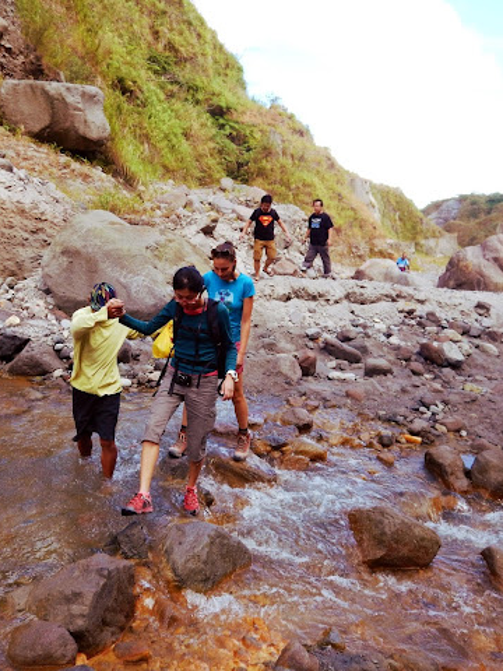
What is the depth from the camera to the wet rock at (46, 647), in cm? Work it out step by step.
Edge pixels: (6, 648), (78, 648)
Actual size parallel to the image plane ≈ 36.7 cm
Size in pixels = 78 - 6 = 72 px
Focal length ≈ 450 px
Depth = focal length * actual size / size in pixels = 450 * 36.7 / 72 = 229.4 cm
